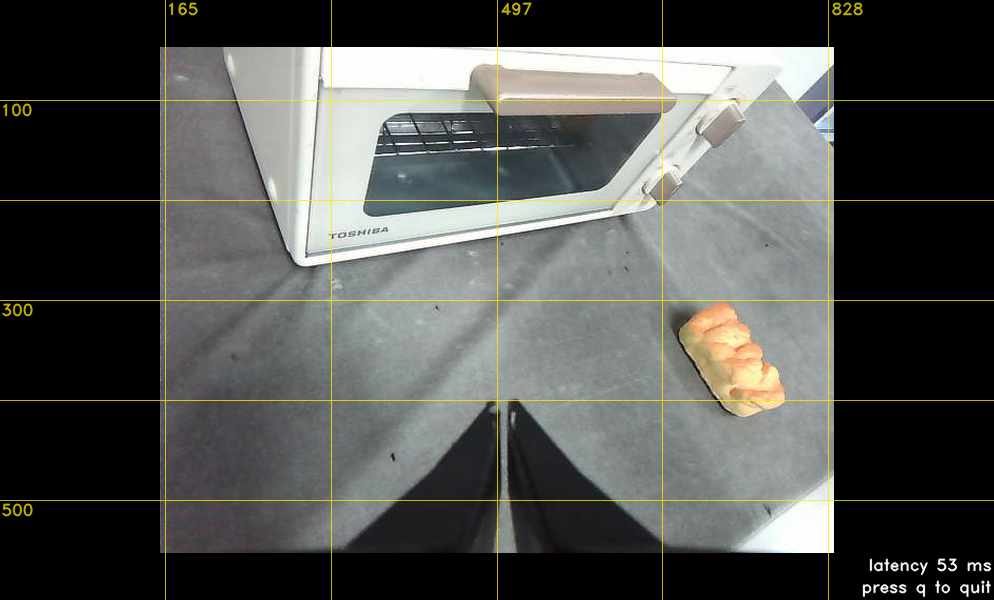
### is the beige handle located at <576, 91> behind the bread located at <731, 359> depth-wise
no

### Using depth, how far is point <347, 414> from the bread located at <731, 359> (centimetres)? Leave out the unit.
32.4

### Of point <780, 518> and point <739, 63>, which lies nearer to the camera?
point <739, 63>

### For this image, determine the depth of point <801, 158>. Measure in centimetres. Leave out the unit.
79.5

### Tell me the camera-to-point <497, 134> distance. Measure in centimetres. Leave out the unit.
46.5

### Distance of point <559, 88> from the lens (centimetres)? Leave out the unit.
25.7

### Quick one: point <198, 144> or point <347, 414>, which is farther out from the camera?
point <198, 144>

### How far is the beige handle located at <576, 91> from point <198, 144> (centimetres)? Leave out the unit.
30.6

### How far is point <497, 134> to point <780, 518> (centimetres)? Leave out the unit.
42.7

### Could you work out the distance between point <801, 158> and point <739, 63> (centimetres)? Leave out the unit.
56.0

